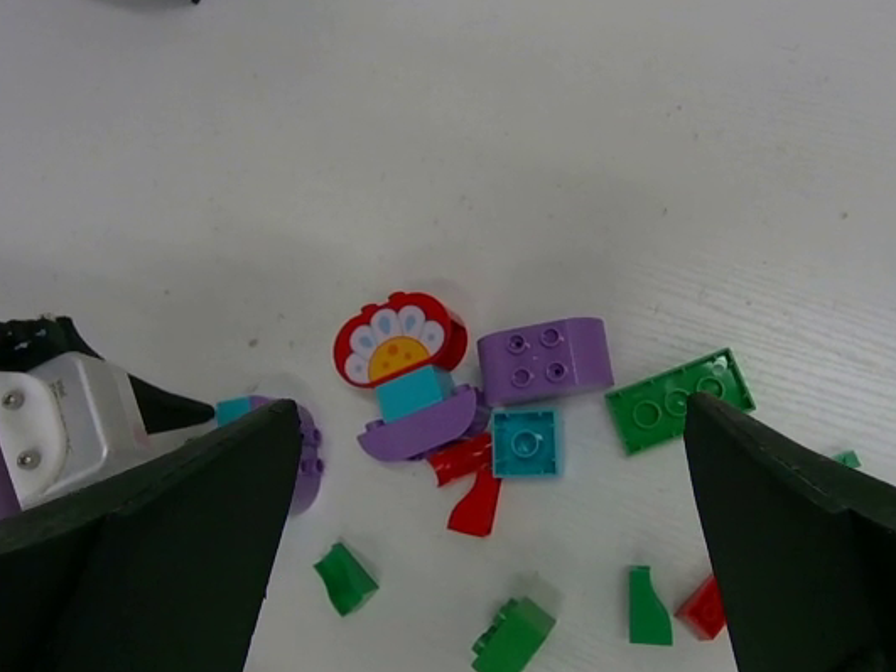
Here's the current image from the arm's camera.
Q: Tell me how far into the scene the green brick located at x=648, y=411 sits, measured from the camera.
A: 12.6 inches
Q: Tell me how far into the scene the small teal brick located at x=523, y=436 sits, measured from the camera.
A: 12.8 inches
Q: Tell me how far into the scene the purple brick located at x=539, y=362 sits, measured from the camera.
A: 12.1 inches
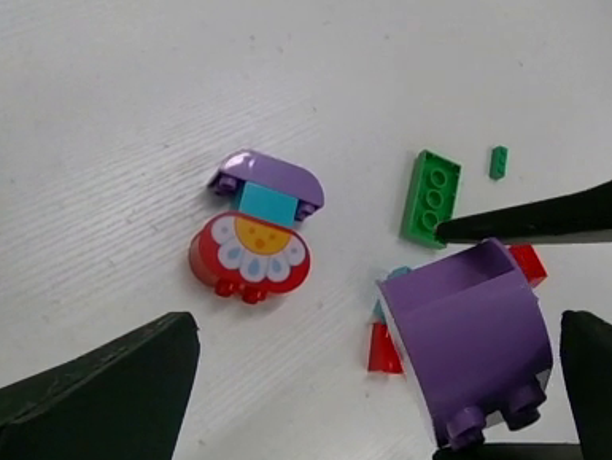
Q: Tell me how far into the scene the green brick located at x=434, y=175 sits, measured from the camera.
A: 17.4 inches
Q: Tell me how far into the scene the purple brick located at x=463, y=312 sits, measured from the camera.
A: 5.5 inches
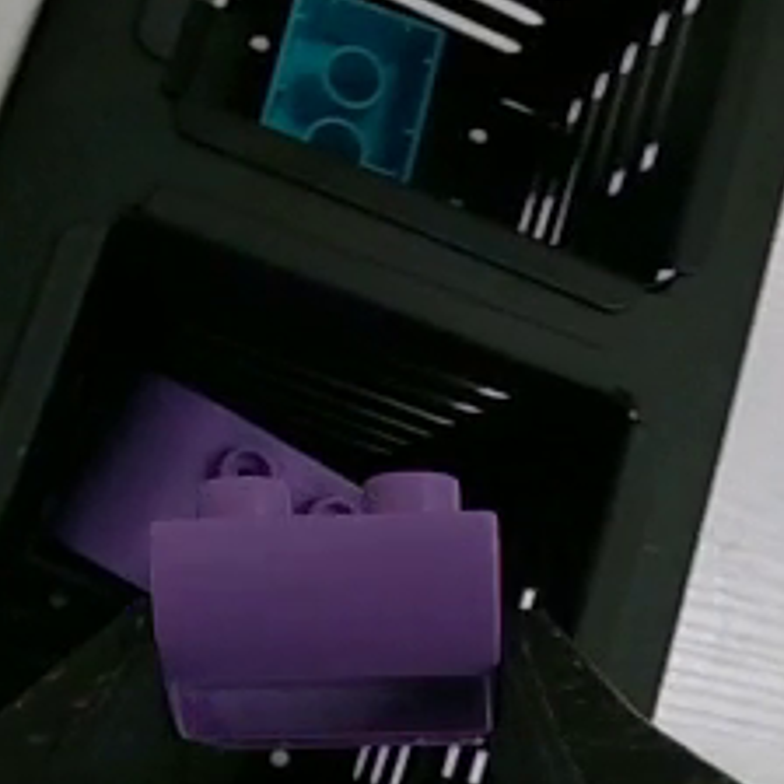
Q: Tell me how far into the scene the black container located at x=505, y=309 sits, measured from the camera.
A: 7.4 inches
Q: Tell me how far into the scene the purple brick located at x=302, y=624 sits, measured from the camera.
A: 4.9 inches
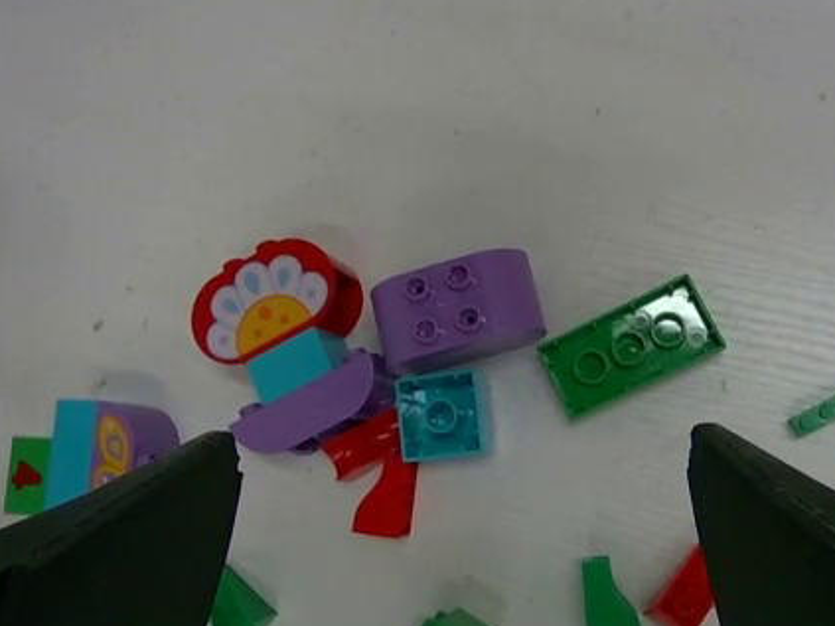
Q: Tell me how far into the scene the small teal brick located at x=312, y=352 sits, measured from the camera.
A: 11.7 inches
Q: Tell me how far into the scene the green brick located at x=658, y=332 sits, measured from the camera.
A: 11.6 inches
